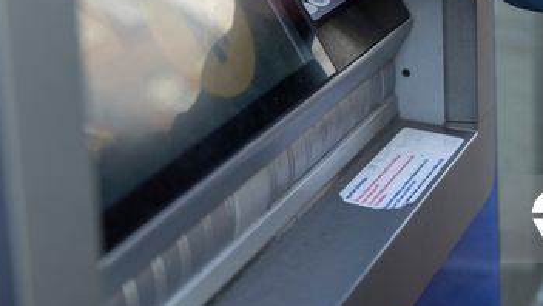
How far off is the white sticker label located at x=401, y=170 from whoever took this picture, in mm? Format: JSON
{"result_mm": 1127}
